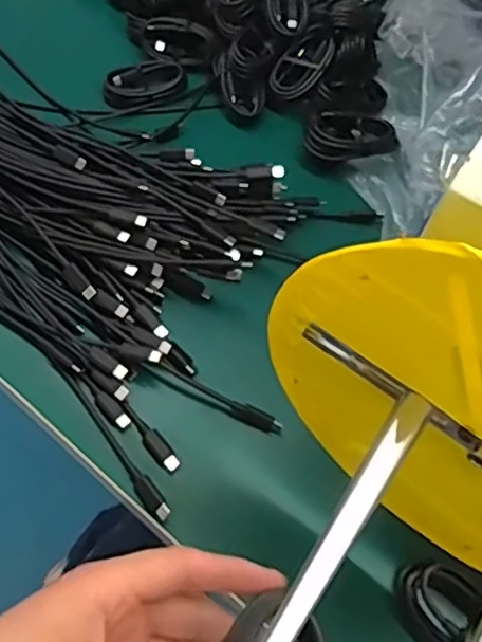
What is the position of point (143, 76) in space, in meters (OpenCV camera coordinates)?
(-0.087, -0.217, 0.575)

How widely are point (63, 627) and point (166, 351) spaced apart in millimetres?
203

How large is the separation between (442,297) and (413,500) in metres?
0.146

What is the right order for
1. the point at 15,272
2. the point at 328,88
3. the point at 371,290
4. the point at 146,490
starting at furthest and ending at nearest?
the point at 328,88
the point at 15,272
the point at 146,490
the point at 371,290

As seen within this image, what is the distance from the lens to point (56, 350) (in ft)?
1.440

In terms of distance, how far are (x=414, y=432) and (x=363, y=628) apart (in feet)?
0.615

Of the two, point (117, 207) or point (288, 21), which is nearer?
point (117, 207)

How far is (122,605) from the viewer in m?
0.286

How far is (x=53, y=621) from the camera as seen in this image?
0.891 ft

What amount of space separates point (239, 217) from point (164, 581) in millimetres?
271

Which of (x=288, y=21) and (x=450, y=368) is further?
(x=288, y=21)

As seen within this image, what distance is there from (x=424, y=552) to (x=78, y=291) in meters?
0.264

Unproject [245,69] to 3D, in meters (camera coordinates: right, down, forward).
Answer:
(0.005, -0.220, 0.572)

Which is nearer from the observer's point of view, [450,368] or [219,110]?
[450,368]

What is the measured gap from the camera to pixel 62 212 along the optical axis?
471 millimetres

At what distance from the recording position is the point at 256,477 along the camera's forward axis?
1.444 ft

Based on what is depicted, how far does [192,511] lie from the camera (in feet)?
1.370

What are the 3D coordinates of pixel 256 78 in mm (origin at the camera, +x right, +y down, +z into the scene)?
(14, -212, 575)

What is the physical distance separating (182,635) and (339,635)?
0.148 m

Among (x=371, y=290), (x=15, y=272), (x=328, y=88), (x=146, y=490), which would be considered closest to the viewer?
(x=371, y=290)

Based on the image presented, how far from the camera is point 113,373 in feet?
1.437

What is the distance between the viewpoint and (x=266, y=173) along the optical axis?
0.504m

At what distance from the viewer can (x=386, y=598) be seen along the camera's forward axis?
1.383 feet
